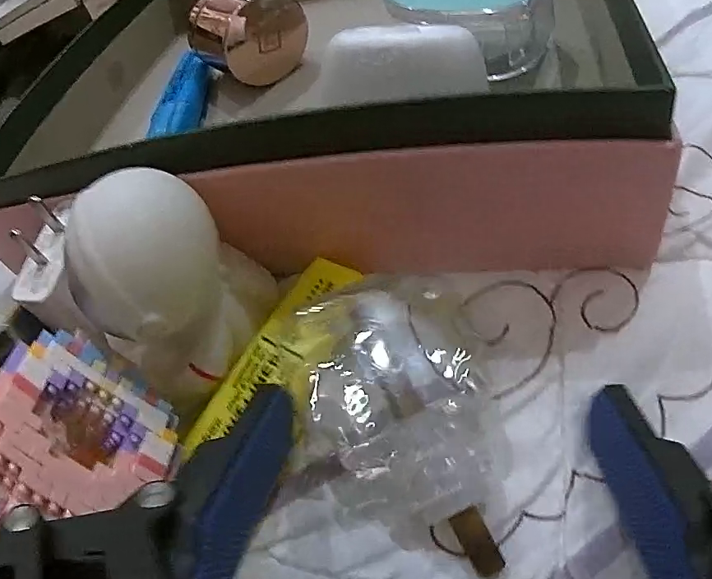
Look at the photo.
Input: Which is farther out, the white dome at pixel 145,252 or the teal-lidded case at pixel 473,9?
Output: The farther one is the teal-lidded case.
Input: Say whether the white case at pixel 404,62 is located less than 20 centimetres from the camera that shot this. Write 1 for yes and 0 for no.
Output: 1
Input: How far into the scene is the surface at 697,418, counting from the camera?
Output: 9.8 centimetres or so.
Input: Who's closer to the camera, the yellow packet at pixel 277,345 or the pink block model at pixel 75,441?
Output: The pink block model is nearer the lens.
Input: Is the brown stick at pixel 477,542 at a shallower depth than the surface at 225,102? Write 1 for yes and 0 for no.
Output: 1
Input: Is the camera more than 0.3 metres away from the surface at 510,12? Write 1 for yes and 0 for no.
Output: 0
